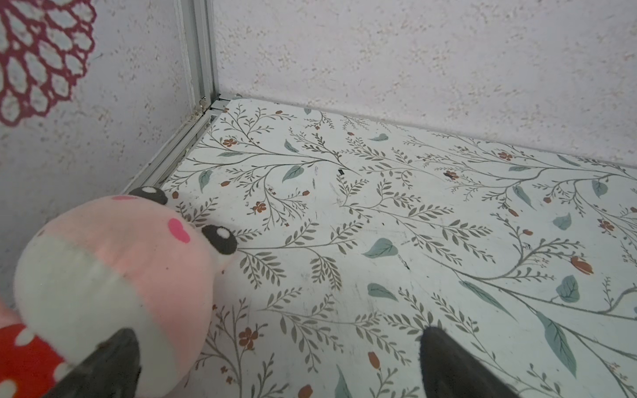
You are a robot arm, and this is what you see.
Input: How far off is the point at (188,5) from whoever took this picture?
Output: Its depth is about 36.4 cm.
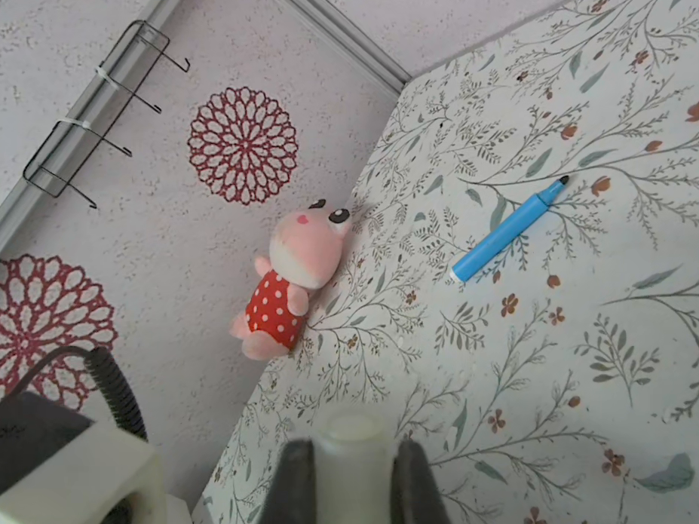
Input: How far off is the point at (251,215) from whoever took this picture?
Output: Its depth is about 77.6 cm.
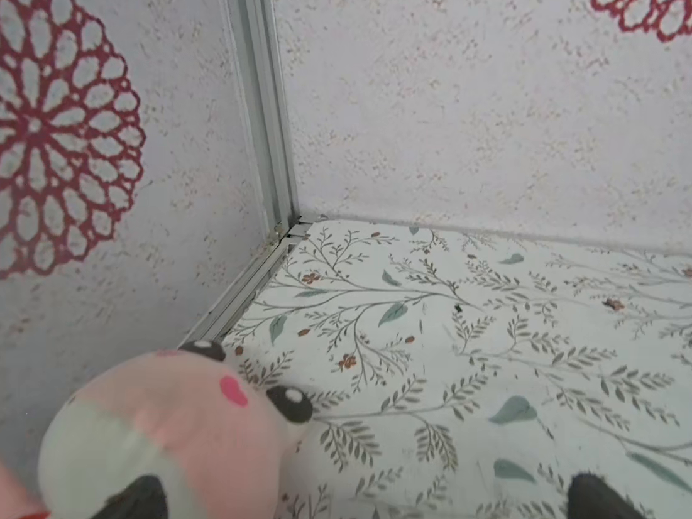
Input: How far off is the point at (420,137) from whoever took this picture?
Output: Its depth is about 44.9 cm.
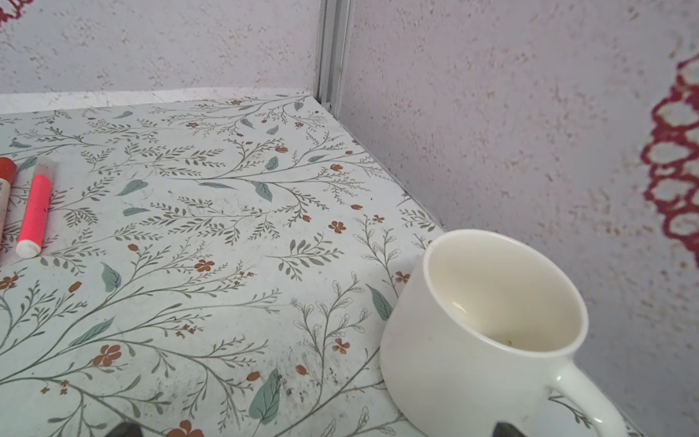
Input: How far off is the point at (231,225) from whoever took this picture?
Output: Its depth is about 32.2 cm.
